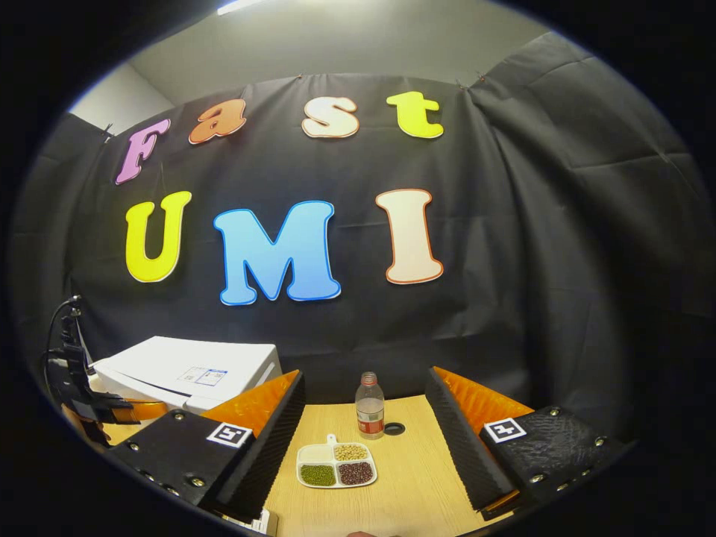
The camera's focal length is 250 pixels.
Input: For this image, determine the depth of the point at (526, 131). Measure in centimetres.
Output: Somewhere near 47 centimeters.
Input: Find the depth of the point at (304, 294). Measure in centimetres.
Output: It's about 63 centimeters away.
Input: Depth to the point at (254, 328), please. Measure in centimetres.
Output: Maybe 60 centimeters.
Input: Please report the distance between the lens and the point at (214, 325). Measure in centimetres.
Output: It's roughly 58 centimeters from the lens.
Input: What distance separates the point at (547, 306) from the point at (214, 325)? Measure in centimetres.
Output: It comes to 94 centimeters.
